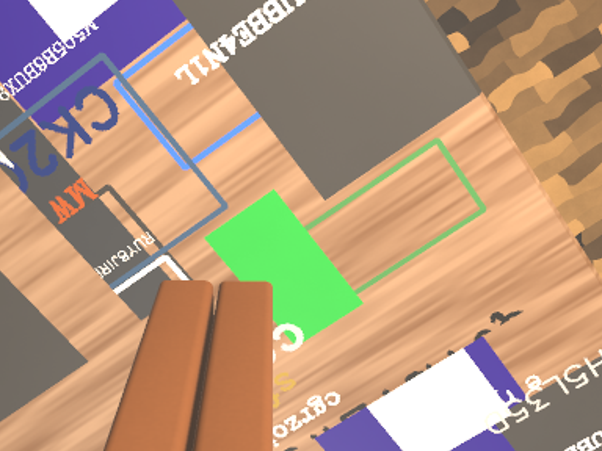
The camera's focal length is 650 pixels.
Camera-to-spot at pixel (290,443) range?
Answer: 30.7 centimetres
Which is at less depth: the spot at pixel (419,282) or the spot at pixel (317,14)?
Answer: The spot at pixel (317,14)
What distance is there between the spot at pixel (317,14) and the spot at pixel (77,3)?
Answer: 8.7 centimetres
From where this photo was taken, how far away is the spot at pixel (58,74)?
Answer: 23.3 centimetres
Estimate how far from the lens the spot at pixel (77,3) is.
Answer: 22.4 centimetres
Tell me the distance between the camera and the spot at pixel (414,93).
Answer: 24.6 centimetres
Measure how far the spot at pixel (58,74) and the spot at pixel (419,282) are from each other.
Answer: 16.7 centimetres
